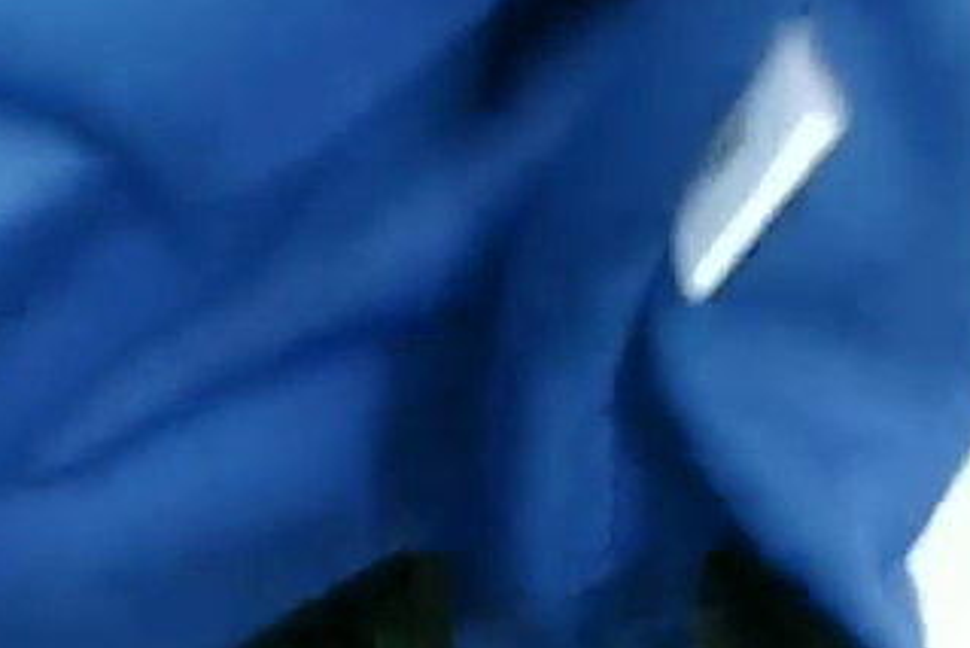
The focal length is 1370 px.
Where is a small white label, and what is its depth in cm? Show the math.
Position in the image: (761, 165)
Edge pixels: (682, 297), (824, 60)
Span in the image = sqrt((824 - 682)^2 + (297 - 60)^2) = 276 px
Physical span: about 2.4 cm
Distance = focal length * physical span / span in the image = 1370 * 2.4 / 276 = 11.9 cm
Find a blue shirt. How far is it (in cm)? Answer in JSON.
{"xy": [156, 132], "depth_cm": 11.6}
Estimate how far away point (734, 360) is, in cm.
13.1
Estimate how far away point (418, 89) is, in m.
0.120
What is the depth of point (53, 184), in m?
0.117
